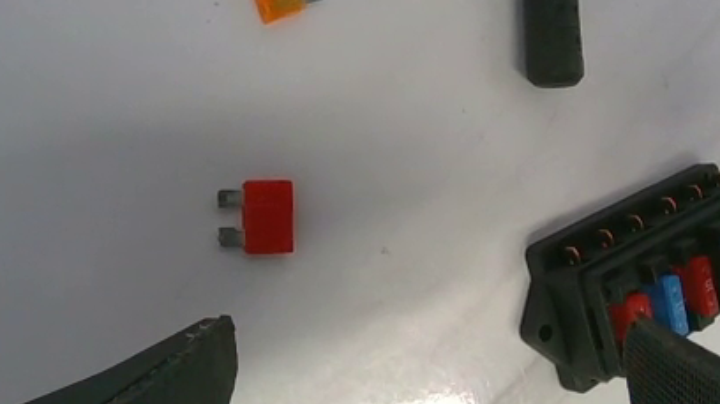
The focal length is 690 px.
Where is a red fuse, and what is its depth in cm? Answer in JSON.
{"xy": [697, 276], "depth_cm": 21.6}
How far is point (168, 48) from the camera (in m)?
0.166
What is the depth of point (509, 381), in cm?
22.4
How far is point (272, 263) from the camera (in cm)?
18.1
